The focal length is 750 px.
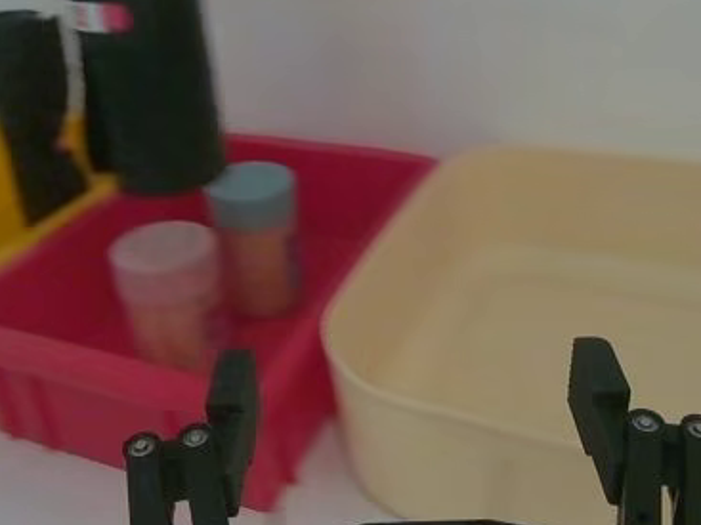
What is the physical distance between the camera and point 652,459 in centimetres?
14.3

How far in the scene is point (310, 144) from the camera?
1.662ft

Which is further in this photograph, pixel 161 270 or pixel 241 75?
pixel 241 75

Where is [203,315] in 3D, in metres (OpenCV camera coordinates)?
(-0.075, 0.027, 0.394)

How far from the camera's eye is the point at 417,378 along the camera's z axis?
1.362 ft

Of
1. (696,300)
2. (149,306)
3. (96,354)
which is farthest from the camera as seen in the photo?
(696,300)

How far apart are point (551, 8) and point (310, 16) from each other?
0.521 ft

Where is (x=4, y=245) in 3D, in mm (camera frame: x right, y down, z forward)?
(-247, -13, 547)

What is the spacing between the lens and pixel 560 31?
0.429 metres

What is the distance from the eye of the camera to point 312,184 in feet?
1.669

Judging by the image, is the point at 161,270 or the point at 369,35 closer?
the point at 161,270

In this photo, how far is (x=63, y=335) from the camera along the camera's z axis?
450 mm

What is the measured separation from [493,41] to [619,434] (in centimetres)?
34.5

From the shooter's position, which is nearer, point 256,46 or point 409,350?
point 409,350

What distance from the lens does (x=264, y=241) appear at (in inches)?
17.01

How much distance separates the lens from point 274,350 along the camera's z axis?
43.6cm

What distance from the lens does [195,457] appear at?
148 mm

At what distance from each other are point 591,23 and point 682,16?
0.050 metres

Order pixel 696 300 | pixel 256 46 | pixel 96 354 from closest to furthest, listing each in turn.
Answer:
pixel 96 354
pixel 696 300
pixel 256 46

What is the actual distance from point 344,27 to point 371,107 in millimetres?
57

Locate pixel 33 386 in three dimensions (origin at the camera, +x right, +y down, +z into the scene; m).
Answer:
(-0.142, 0.055, 0.348)

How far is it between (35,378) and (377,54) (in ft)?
0.928

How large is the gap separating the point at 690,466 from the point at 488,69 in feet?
1.172
